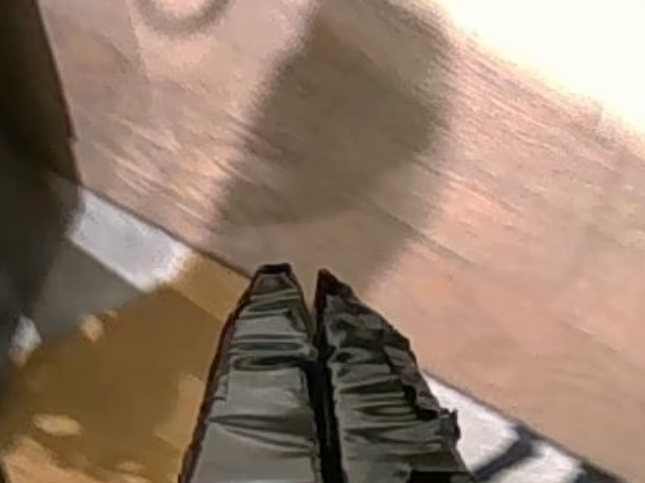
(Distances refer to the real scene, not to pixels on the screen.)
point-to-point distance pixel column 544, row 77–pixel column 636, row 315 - 17 cm
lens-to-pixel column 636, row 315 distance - 68 cm
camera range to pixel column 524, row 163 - 63 cm
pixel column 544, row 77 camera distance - 61 cm
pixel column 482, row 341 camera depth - 70 cm
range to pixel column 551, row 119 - 62 cm
